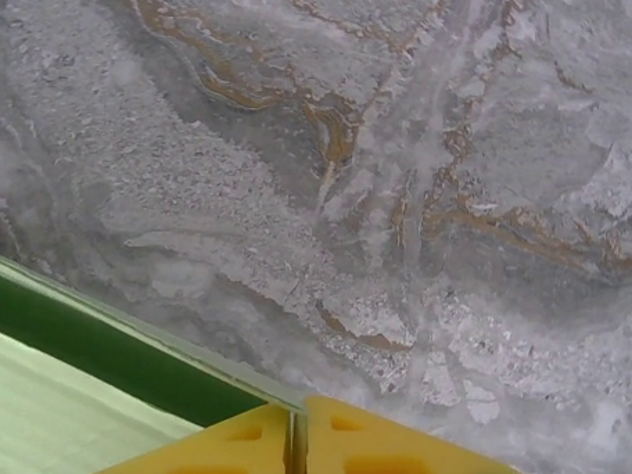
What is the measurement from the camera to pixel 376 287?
21.5 centimetres

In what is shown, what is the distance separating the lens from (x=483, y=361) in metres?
0.212

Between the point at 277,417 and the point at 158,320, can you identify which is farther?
the point at 158,320

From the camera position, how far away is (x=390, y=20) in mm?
231

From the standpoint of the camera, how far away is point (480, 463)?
6.9 centimetres

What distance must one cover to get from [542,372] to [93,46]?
0.747 feet

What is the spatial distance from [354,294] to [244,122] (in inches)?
3.30

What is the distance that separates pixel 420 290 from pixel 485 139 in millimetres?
68

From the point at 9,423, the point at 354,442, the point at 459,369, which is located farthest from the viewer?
the point at 459,369

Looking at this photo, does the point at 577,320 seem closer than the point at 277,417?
No

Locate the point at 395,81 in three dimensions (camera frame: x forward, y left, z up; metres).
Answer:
(0.228, -0.033, 0.066)

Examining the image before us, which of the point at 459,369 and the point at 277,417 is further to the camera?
the point at 459,369

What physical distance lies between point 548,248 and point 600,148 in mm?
48

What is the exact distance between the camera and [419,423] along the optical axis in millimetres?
208

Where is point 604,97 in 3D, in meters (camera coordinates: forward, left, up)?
(0.228, -0.120, 0.058)

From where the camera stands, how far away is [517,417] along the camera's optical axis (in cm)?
20.9

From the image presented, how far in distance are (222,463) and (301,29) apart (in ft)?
0.653

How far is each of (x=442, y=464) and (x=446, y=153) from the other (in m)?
0.171

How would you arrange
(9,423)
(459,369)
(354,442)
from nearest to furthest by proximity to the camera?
(354,442) < (9,423) < (459,369)

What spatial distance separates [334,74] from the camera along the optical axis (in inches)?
8.96

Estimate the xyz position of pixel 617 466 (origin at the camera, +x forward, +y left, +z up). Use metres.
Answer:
(0.207, -0.112, -0.085)

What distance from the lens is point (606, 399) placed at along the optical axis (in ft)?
0.691

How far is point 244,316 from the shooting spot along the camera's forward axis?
21.3cm
